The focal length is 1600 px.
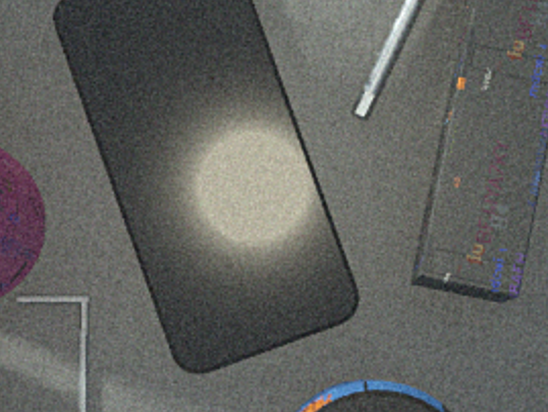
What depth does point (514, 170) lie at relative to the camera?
1.942 ft

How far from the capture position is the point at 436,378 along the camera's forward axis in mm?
635

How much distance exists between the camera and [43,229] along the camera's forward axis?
0.635 m

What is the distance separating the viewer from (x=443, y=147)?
1.986ft

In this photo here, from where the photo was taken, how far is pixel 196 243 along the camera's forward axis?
634 millimetres
